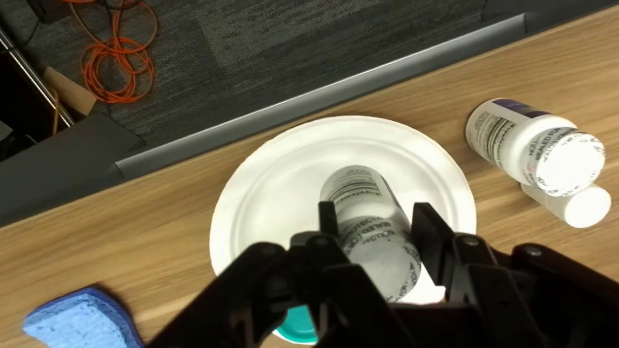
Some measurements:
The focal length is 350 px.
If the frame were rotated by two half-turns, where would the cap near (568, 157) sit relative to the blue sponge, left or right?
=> right
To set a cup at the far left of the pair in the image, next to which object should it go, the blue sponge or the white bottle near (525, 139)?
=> the blue sponge
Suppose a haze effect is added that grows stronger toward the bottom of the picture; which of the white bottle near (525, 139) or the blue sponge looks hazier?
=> the blue sponge
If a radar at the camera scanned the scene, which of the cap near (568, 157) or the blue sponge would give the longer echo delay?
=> the blue sponge
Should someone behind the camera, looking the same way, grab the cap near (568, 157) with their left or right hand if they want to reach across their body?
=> left
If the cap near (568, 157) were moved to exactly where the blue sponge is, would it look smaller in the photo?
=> yes
